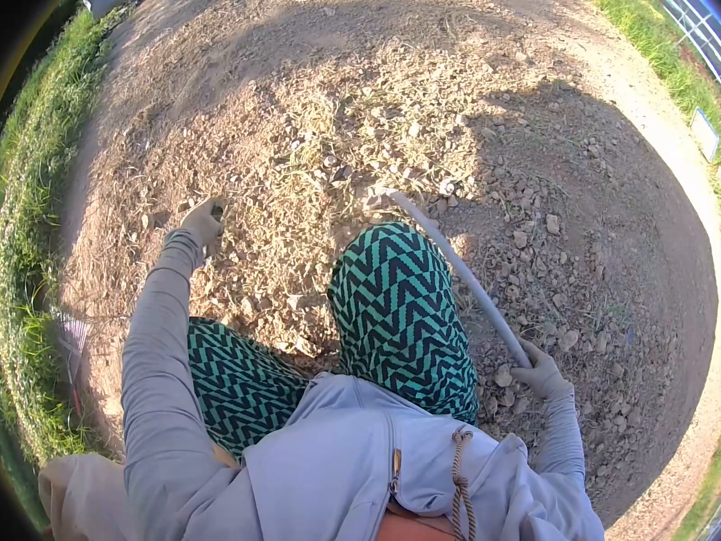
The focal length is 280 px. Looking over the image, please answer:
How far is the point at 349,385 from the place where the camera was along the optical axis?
354 mm

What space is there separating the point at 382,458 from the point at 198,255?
383mm

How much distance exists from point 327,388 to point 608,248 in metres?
0.976

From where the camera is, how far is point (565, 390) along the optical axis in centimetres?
35.6

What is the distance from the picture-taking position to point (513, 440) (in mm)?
185

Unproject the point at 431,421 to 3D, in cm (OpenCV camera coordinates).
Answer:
(7.3, 16.0, 25.6)

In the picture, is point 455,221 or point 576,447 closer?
point 576,447

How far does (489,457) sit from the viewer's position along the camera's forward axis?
0.177 meters

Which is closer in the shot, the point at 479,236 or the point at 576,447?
the point at 576,447

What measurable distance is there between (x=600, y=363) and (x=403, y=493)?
0.901 metres

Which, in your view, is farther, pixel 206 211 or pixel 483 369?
pixel 483 369

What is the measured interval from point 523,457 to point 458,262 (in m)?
0.437

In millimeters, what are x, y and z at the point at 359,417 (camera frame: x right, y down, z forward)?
(-3, 147, 252)

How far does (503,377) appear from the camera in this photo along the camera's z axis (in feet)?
2.072

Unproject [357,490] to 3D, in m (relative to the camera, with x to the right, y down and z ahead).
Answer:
(-0.005, 0.166, 0.162)

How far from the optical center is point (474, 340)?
70.1 cm

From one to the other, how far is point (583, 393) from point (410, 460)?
850mm

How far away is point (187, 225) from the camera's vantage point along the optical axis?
41.0 centimetres

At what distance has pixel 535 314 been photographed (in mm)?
656

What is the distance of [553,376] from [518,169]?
2.036 ft

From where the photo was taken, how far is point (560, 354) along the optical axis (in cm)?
64.9
